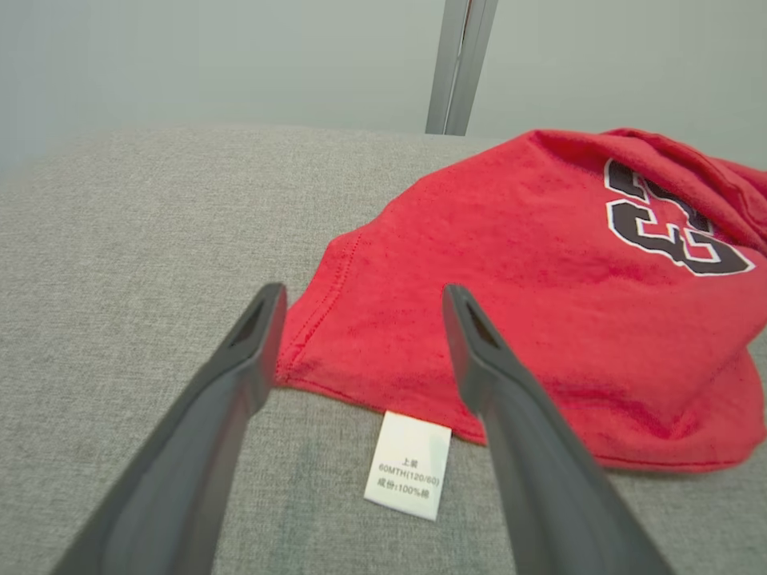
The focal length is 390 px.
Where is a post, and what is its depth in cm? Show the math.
Position in the image: (456, 71)
Edge pixels: (435, 62), (480, 70)
Apparent size = √((480 − 435)² + (70 − 62)²) = 46 px
Actual size ≈ 7.3 cm
Depth = focal length × actual size ÷ apparent size = 390 × 7.3 ÷ 46 = 61.9 cm
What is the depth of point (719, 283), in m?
0.185
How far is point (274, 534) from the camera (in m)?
0.128
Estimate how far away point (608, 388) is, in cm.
14.8
